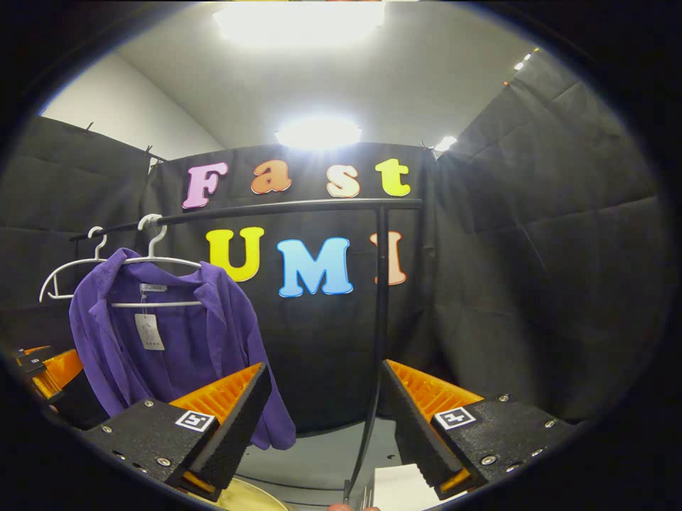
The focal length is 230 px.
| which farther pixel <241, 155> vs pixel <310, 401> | pixel <241, 155> |
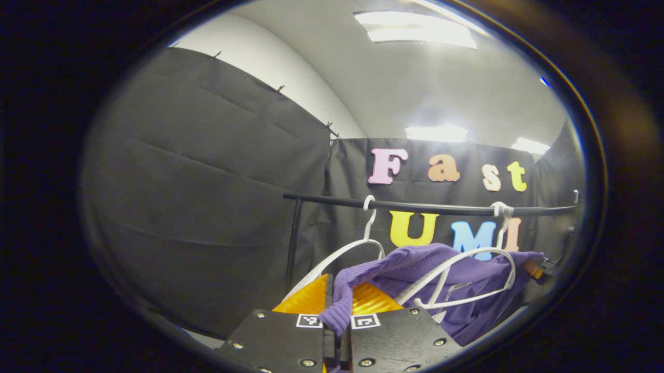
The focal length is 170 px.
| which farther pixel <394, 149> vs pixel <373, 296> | pixel <394, 149> |
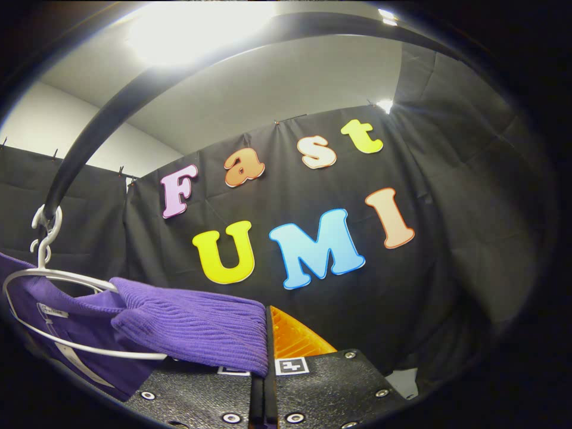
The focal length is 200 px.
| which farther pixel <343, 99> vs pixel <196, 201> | pixel <343, 99> |
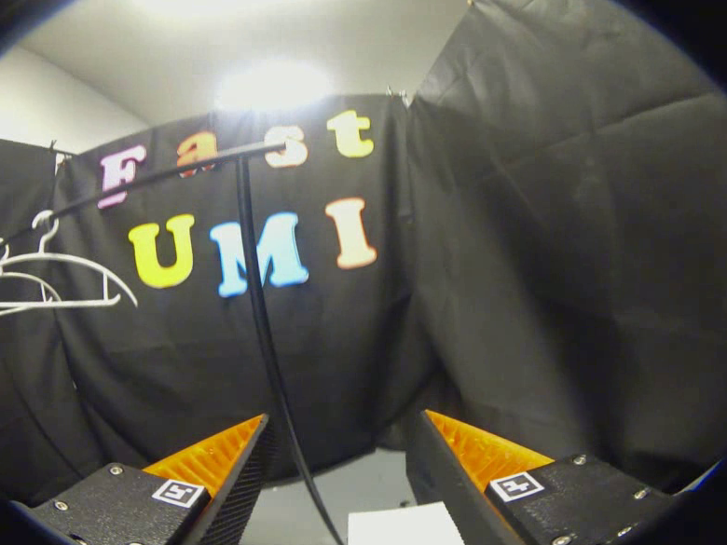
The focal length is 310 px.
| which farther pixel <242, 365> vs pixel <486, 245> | pixel <242, 365> |
